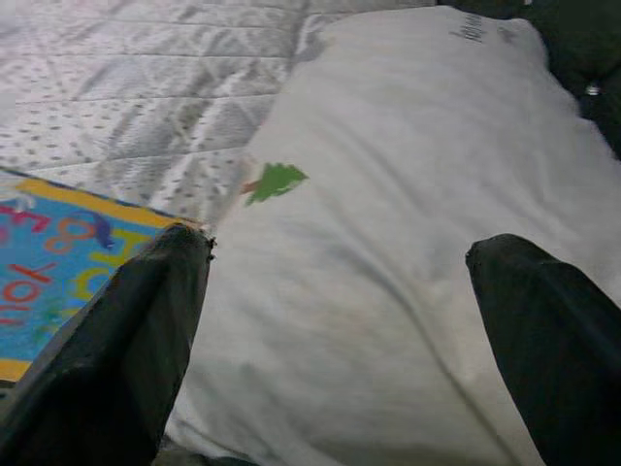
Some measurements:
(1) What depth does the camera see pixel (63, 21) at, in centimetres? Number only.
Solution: 53
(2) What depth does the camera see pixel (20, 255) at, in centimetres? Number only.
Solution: 29
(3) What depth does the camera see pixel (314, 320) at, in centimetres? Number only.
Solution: 20
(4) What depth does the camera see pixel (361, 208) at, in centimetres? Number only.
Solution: 22
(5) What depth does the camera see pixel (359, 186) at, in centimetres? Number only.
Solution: 23
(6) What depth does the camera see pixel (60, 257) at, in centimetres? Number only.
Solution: 30
